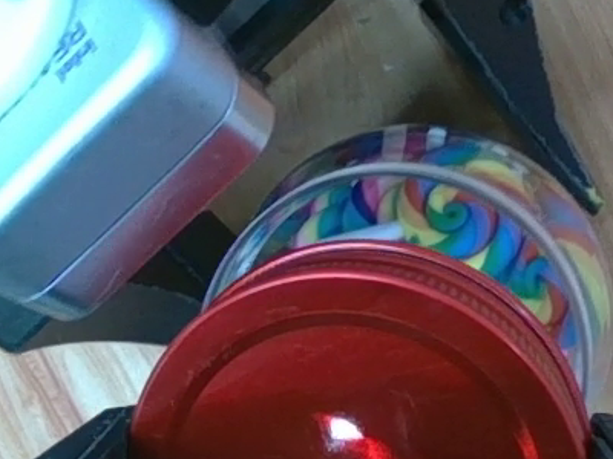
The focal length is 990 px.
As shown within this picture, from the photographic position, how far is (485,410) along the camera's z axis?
0.391 feet

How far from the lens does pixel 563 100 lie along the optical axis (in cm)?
26.5

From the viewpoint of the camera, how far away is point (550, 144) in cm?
23.2

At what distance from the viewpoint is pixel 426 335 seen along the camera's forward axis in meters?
0.120

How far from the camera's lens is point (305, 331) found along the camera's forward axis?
0.123 meters

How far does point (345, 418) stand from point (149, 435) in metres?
0.027

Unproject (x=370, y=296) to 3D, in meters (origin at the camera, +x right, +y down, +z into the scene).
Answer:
(0.008, 0.008, 0.121)

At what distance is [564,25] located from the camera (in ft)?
0.864

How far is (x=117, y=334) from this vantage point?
0.213m

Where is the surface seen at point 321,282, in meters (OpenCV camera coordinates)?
(0.002, 0.007, 0.123)

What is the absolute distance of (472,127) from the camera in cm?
27.1

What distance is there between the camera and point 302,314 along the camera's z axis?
0.405 feet

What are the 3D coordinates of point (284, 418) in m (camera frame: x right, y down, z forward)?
(-0.003, 0.024, 0.124)
